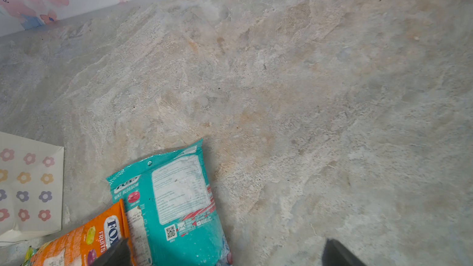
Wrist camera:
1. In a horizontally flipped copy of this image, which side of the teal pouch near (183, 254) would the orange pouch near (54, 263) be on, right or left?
Right.
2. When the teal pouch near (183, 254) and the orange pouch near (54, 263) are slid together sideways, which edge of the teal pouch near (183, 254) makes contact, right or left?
Left.
